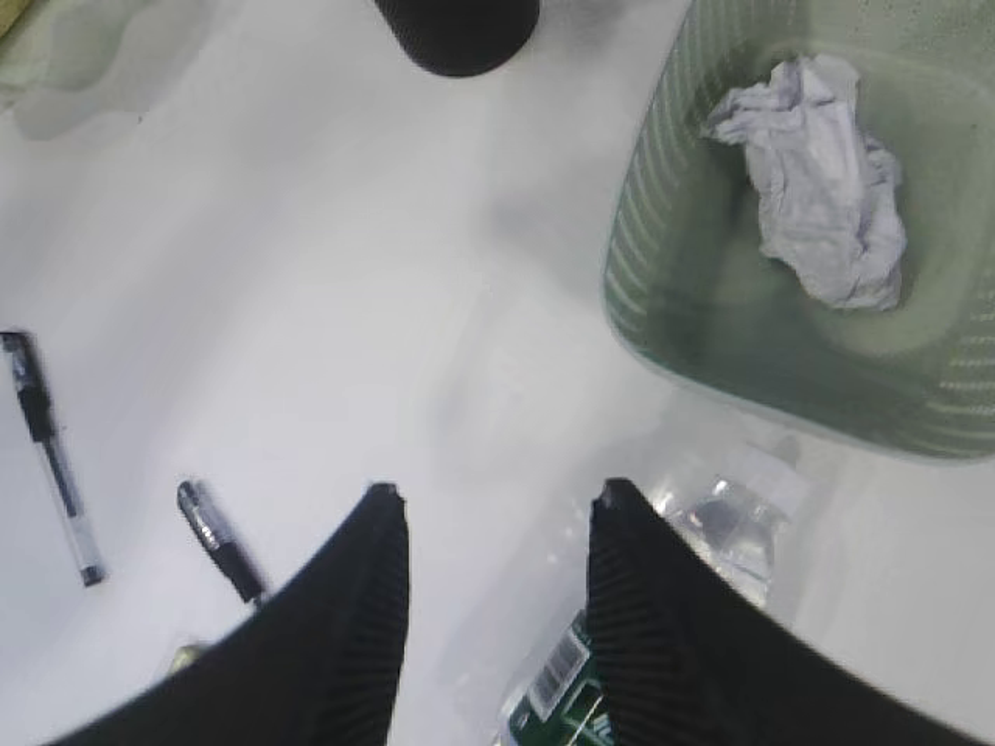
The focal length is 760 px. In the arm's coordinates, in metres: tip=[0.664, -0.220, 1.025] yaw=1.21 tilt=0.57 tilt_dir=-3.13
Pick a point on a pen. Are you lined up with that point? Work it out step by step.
Pen: pixel (33, 392)
Going straight down, the gripper lands at: (601, 450)
Error right in the image ≈ -0.304 m
Error up in the image ≈ 0.031 m
Image right, in the arm's axes = (cos(yaw), sin(yaw)) = (cos(1.21), sin(1.21)) = (0.353, 0.936)
Image up, in the arm's axes = (-sin(yaw), cos(yaw)) = (-0.936, 0.353)
Move = error right × image right + error up × image up = -0.304 × (0.353, 0.936) + 0.031 × (-0.936, 0.353) = (-0.136, -0.274) m
New position = tip + move = (0.664, -0.220) + (-0.136, -0.274) = (0.528, -0.494) m
Length of the move = √((-0.136)² + (-0.274)²) = 0.306 m
Lined up (within 0.02 m)? 0.306 ≥ 0.02, so no
